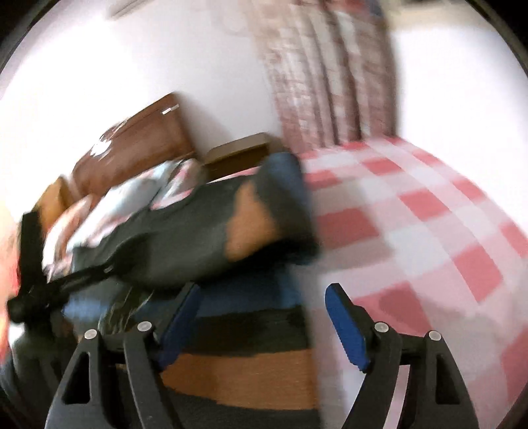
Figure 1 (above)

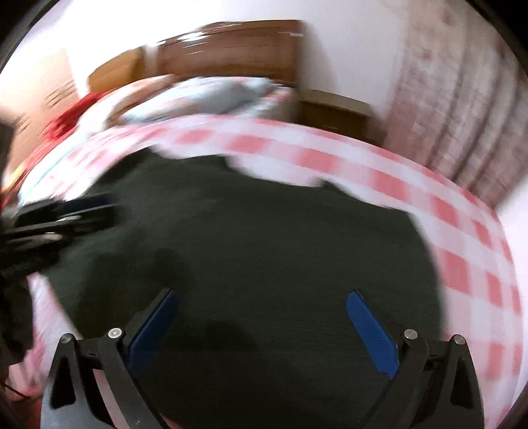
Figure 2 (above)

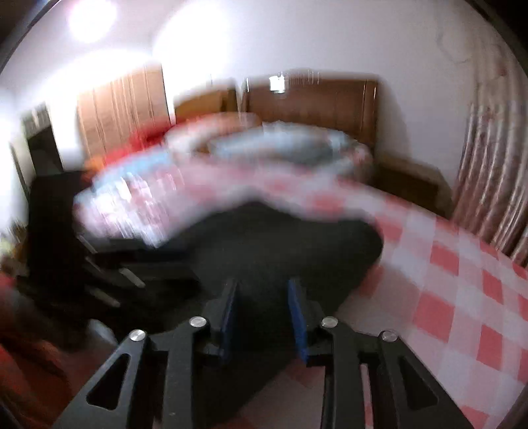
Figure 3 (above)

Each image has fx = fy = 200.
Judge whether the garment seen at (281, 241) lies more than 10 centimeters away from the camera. Yep.
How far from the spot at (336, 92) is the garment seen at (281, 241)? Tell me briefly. Estimated: 172.4 centimeters.
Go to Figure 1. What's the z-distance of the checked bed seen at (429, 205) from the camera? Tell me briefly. 17.7 centimeters, roughly.
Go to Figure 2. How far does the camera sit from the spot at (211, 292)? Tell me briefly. About 13.8 centimeters from the camera.
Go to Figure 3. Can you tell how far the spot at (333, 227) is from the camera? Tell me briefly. About 19.9 centimeters.
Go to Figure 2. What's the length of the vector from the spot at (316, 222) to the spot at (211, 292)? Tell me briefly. Estimated: 10.7 centimeters.
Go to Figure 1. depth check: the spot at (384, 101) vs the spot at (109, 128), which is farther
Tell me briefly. The spot at (109, 128), by depth.
